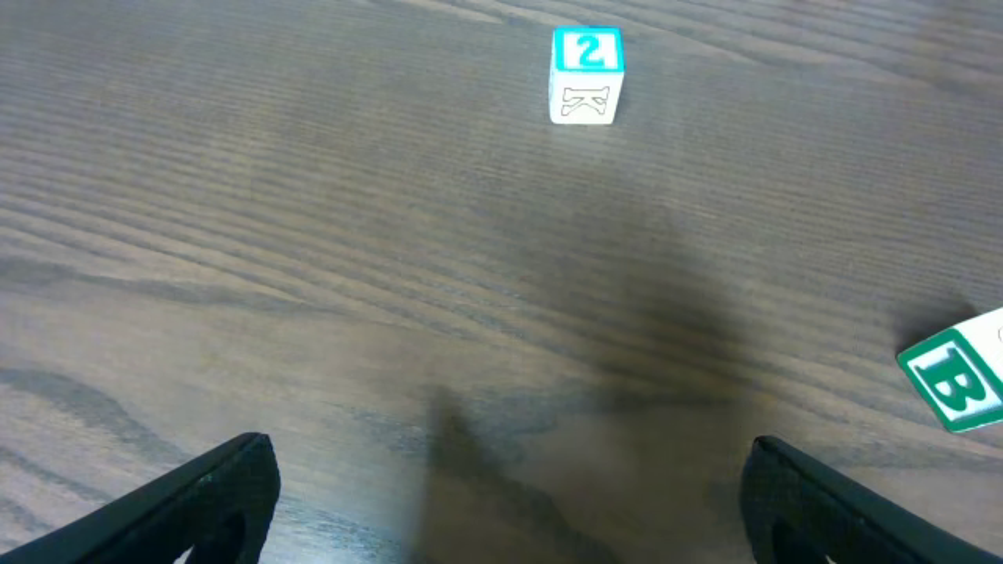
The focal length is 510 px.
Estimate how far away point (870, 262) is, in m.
0.20
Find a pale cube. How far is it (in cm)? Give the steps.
Location: (586, 47)
Edges: (550, 75), (622, 75)
Size in the image = 622 - 550 = 72 px
Actual size ≈ 3.0 cm
Distance = focal length * actual size / size in the image = 510 * 3.0 / 72 = 21.2 cm
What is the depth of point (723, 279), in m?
0.20
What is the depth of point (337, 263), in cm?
20.4
